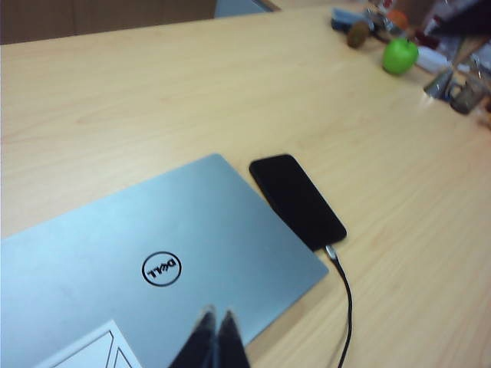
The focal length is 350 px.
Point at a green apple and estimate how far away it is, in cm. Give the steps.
Pixel: (401, 56)
Endpoints: (384, 48), (414, 65)
Apparent span = √((414 − 384)² + (65 − 48)²) = 34 px
Physical span ≈ 8.0 cm
Distance from the camera = focal length × physical span ÷ apparent span = 350 × 8.0 ÷ 34 = 82.4 cm
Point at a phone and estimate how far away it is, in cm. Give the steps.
Pixel: (298, 201)
Endpoints: (265, 158), (328, 245)
Apparent span = √((328 − 265)² + (245 − 158)²) = 107 px
Physical span ≈ 16.2 cm
Distance from the camera = focal length × physical span ÷ apparent span = 350 × 16.2 ÷ 107 = 53.0 cm
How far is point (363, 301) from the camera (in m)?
0.43
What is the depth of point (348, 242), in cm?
48.2
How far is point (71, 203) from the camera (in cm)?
41.4
